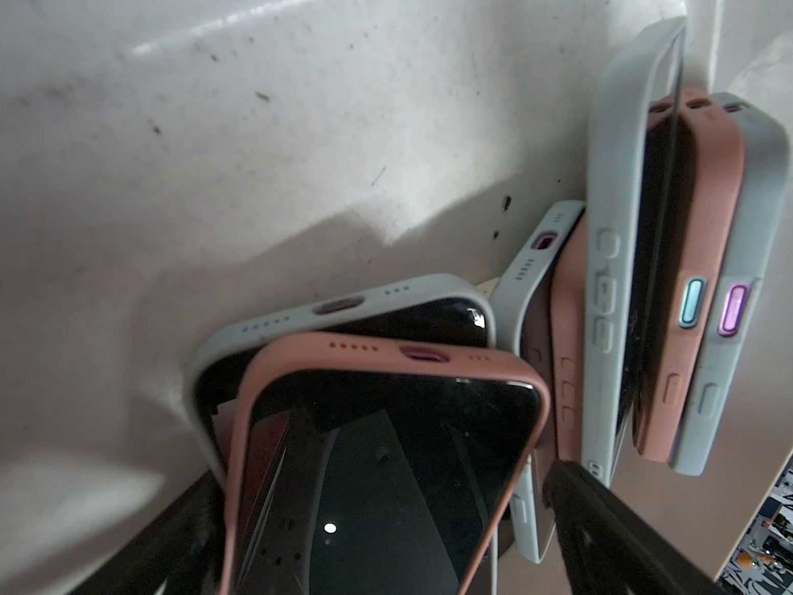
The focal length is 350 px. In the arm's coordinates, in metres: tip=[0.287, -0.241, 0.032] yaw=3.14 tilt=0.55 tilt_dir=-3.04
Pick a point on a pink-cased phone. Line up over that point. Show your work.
Pink-cased phone: at (707, 176)
Where the gripper would land: (394, 479)
Gap right in the image: about 0.098 m
Gap up in the image: about 0.071 m
Image right, in the arm's axes = (cos(yaw), sin(yaw)) = (cos(3.14), sin(3.14)) = (-1.000, 0.002)
Image up, in the arm's axes = (-sin(yaw), cos(yaw)) = (-0.002, -1.000)
Move = gap right * image right + gap up * image up = 0.098 * (-1.000, 0.002) + 0.071 * (-0.002, -1.000) = (-0.098, -0.071) m
Target = tip + move = (0.287, -0.241) + (-0.098, -0.071) = (0.189, -0.312) m
Length of the move = sqrt((-0.098)^2 + (-0.071)^2) = 0.121 m
Lined up already (within 0.02 m)? 0.121 >= 0.02, so no
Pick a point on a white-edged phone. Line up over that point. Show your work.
White-edged phone: at (522, 294)
Where the gripper would land: (394, 479)
Gap right in the image: about 0.039 m
Gap up in the image: about 0.045 m
Image right, in the arm's axes = (cos(yaw), sin(yaw)) = (cos(3.14), sin(3.14)) = (-1.000, 0.002)
Image up, in the arm's axes = (-sin(yaw), cos(yaw)) = (-0.002, -1.000)
Move = gap right * image right + gap up * image up = 0.039 * (-1.000, 0.002) + 0.045 * (-0.002, -1.000) = (-0.039, -0.045) m
Target = tip + move = (0.287, -0.241) + (-0.039, -0.045) = (0.248, -0.286) m
Length of the move = sqrt((-0.039)^2 + (-0.045)^2) = 0.060 m
Lined up already (within 0.02 m)? 0.060 >= 0.02, so no
